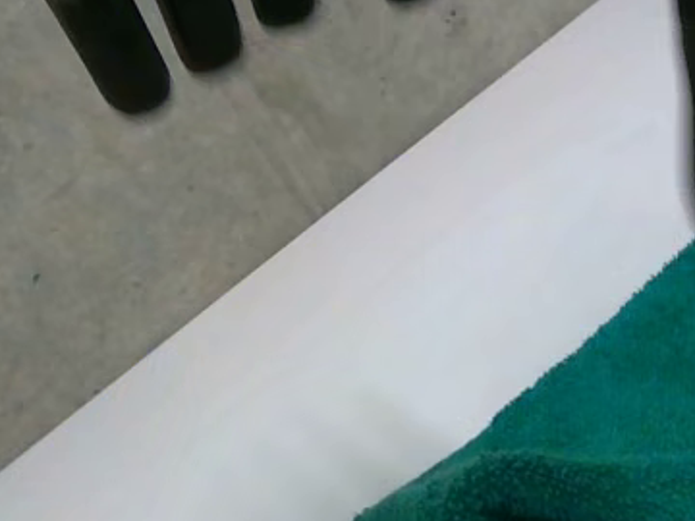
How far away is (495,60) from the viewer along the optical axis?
2.346 feet

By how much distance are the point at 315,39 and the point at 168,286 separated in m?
0.230

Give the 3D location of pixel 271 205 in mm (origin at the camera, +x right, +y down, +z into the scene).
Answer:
(-62, -46, 629)

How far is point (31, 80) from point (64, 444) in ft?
0.844

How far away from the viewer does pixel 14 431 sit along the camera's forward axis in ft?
1.908

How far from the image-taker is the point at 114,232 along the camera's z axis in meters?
0.581

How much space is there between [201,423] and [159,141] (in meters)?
0.211

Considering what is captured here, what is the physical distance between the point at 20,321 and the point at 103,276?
64mm

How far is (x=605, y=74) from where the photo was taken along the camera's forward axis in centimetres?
60.8

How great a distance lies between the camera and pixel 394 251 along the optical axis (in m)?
0.546

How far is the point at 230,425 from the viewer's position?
1.608ft

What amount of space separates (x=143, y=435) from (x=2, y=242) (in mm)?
169

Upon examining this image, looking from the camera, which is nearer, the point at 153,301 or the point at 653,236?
the point at 653,236

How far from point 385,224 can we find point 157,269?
0.181 metres

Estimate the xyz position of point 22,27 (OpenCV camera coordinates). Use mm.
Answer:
(-220, -158, 516)

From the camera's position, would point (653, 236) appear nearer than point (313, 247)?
Yes

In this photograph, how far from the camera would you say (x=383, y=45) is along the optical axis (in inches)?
25.46

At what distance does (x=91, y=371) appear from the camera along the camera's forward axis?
0.600 meters

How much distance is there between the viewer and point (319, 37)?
613 millimetres

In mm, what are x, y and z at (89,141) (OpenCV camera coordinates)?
(-186, -87, 556)

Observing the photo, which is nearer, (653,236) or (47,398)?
(653,236)
